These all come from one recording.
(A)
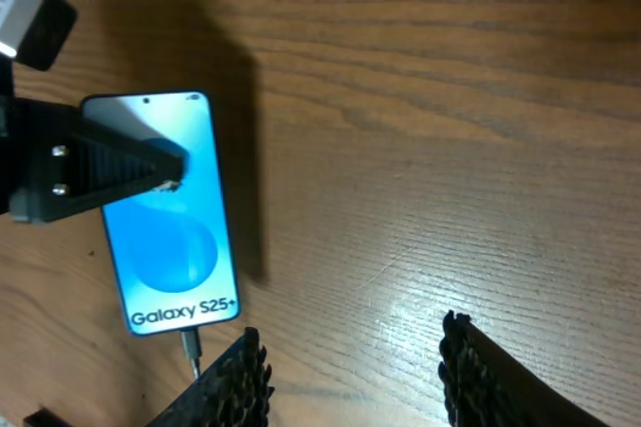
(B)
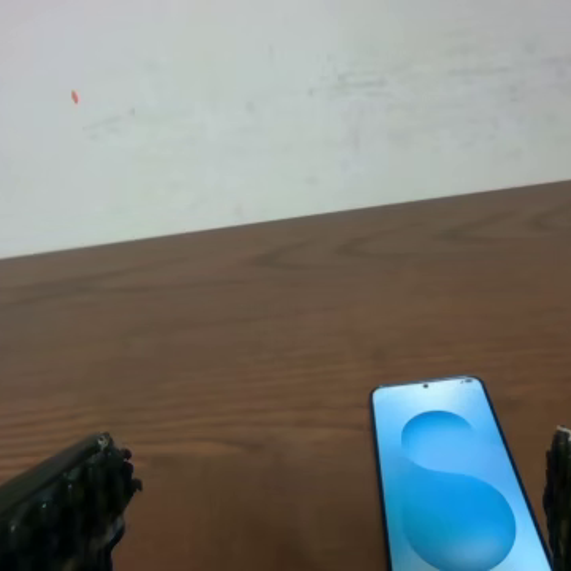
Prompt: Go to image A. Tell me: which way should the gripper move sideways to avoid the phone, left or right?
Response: right

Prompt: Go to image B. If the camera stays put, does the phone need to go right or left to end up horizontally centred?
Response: left

